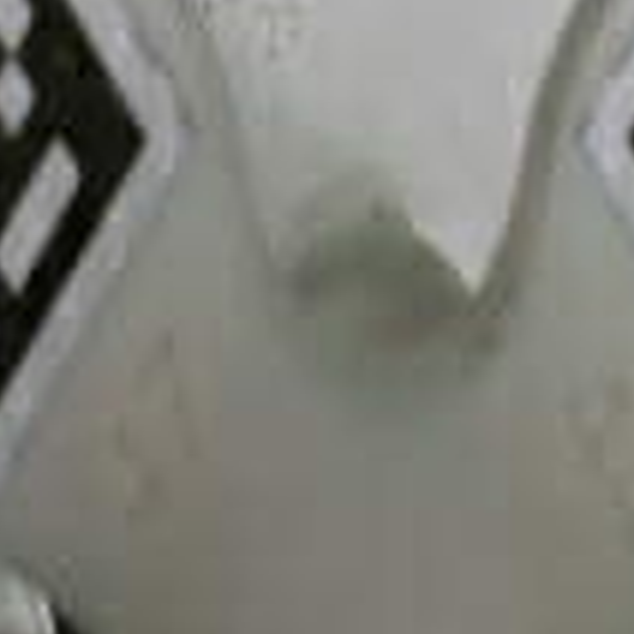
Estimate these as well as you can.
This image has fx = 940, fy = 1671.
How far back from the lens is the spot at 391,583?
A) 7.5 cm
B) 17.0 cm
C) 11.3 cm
A
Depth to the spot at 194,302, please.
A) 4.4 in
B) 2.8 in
B
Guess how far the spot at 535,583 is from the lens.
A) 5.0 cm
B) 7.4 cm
B
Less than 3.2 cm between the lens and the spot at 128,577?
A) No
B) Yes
A
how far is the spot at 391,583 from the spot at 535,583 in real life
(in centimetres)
1.1 cm
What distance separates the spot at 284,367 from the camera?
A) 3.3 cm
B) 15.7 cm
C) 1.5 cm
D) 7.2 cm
D
